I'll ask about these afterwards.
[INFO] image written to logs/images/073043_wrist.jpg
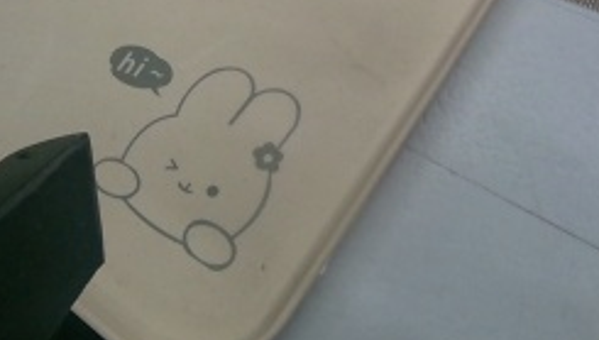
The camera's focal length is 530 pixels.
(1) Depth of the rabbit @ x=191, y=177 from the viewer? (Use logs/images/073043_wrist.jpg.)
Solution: Seen from the camera, the rabbit @ x=191, y=177 lies at a depth of 8.0 inches.
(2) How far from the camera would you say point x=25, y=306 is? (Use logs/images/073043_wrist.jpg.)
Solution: Along the camera's viewing axis, point x=25, y=306 is 2.8 inches out.
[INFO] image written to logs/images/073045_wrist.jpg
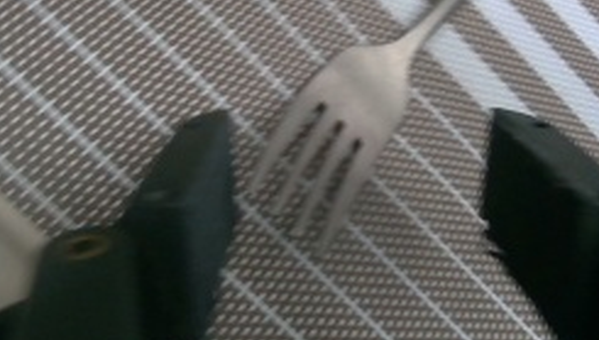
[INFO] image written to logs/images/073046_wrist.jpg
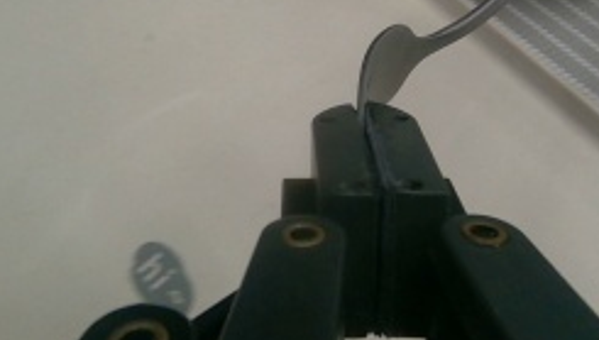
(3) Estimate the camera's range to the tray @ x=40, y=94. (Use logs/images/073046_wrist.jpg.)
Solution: The range from the camera to the tray @ x=40, y=94 is 9.7 inches.
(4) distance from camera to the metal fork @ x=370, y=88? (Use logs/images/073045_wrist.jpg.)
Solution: The distance from the camera to the metal fork @ x=370, y=88 is 5.0 inches.
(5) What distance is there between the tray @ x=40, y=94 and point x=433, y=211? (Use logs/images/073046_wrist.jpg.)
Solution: The distance separating the tray @ x=40, y=94 and point x=433, y=211 is roughly 8.6 inches.
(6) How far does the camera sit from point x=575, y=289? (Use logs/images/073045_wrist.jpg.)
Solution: The z-distance from the camera to point x=575, y=289 is 2.8 inches.
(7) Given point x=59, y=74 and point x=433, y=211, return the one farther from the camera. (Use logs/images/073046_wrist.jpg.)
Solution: Ranking point x=59, y=74 and point x=433, y=211 by depth, the farther comes out as point x=59, y=74.
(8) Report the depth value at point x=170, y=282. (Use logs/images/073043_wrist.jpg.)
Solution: The range from the camera to point x=170, y=282 is 7.4 inches.
